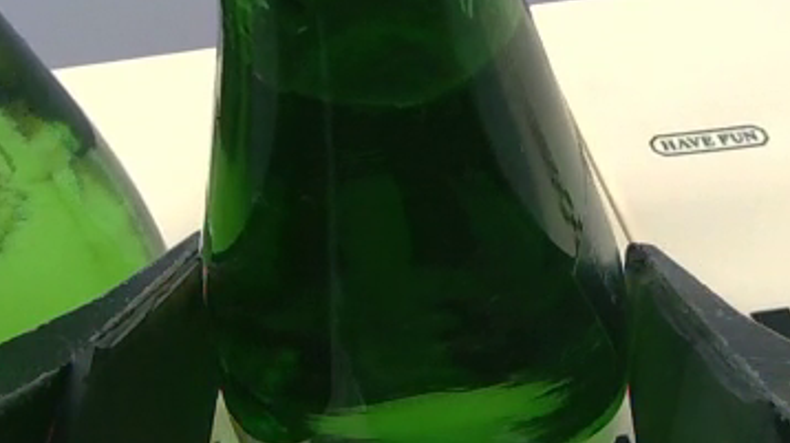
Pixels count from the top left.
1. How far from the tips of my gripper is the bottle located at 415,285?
0.043 meters
